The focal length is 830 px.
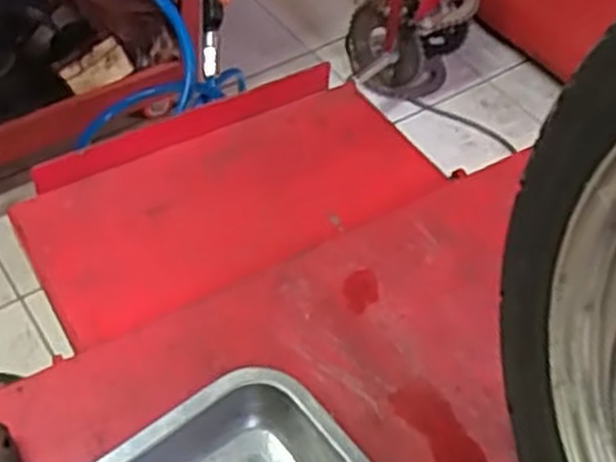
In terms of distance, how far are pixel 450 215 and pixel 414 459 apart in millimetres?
228

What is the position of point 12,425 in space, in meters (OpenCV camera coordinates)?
(-0.207, 0.136, 0.565)

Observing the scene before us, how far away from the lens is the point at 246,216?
727 millimetres

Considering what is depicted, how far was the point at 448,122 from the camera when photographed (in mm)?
1302

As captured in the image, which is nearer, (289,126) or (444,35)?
(289,126)

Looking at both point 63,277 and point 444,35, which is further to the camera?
point 444,35

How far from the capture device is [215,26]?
3.371ft

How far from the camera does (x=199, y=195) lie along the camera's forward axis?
747 millimetres

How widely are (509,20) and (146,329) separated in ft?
3.184

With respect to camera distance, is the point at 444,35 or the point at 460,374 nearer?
the point at 460,374

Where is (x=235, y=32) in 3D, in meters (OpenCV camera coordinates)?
(-0.122, -0.332, 1.370)

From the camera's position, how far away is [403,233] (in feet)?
2.352

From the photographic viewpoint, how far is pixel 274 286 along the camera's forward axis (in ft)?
2.187

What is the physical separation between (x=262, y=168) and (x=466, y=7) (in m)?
0.616

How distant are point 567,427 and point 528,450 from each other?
0.115 ft

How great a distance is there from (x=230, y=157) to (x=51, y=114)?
407 mm

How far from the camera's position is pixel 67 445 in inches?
22.06

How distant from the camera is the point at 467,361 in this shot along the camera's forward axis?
2.110 feet

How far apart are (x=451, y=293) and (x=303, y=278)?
11.8 centimetres

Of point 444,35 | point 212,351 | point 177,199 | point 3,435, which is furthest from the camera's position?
point 444,35

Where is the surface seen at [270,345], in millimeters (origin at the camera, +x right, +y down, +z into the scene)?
(-30, 88, 637)

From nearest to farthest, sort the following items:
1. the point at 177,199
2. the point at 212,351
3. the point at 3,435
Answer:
the point at 3,435 < the point at 212,351 < the point at 177,199

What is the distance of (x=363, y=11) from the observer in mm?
1245
